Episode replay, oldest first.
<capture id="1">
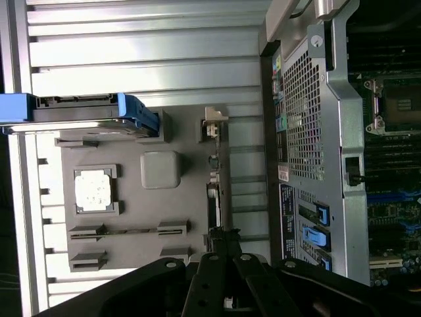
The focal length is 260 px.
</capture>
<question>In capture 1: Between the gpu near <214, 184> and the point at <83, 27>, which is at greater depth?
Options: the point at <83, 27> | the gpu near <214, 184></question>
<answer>the point at <83, 27></answer>
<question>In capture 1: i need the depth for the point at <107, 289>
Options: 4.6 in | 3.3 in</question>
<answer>3.3 in</answer>
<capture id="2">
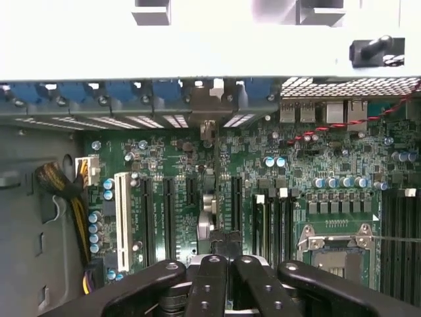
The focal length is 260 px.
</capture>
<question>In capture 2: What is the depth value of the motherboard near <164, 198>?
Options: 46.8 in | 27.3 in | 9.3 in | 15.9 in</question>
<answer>9.3 in</answer>
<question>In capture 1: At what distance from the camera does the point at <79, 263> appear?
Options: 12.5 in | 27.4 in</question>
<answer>12.5 in</answer>
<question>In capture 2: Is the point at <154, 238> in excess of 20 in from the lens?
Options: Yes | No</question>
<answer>No</answer>
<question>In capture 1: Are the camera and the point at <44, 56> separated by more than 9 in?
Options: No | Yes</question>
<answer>Yes</answer>
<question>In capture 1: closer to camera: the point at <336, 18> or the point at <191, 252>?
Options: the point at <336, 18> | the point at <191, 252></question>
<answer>the point at <336, 18></answer>
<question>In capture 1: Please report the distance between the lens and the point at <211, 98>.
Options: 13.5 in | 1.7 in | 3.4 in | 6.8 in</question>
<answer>13.5 in</answer>
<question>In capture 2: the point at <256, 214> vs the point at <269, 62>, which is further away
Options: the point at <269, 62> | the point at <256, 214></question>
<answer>the point at <256, 214></answer>
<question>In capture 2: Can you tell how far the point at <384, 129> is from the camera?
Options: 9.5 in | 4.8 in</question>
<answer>9.5 in</answer>
